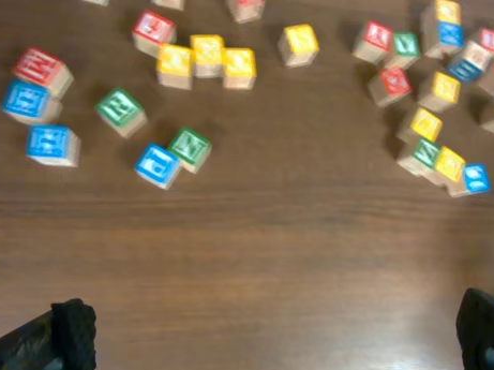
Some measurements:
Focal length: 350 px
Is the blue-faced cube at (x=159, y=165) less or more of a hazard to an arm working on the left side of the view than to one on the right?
More.

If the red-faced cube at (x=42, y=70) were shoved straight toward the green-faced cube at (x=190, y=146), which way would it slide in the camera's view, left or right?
Right.

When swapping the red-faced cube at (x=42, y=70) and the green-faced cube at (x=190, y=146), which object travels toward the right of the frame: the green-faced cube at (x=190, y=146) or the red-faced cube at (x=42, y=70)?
The red-faced cube.

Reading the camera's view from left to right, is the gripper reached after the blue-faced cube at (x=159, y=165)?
Yes.

